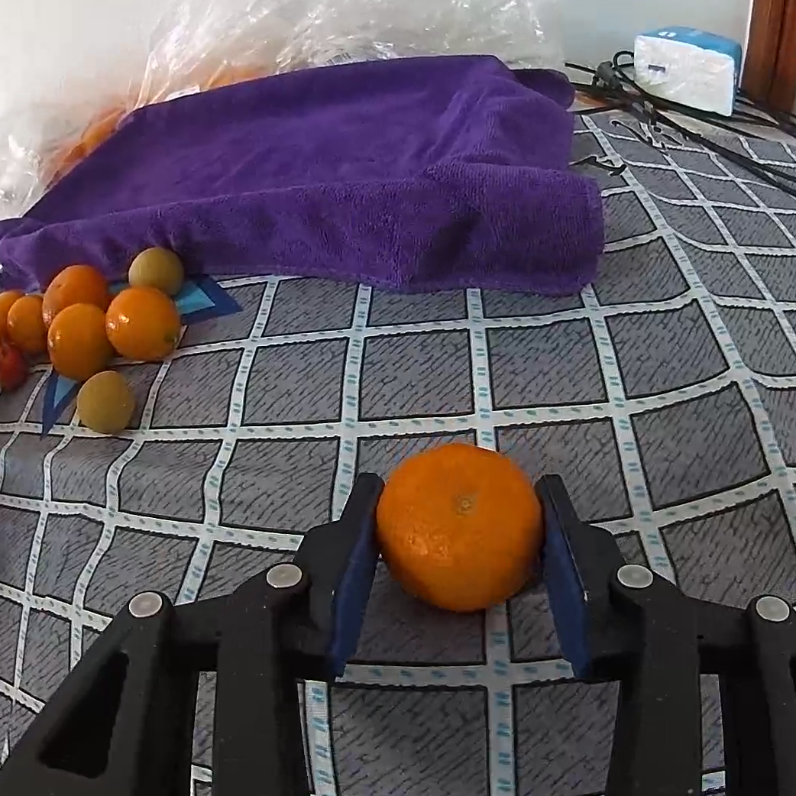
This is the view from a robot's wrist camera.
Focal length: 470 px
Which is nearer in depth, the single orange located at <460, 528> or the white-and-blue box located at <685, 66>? It's the single orange.
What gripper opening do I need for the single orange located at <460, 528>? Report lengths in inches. 1.5 inches, roughly.
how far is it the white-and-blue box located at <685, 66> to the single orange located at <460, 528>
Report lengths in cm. roughly 39.1 centimeters
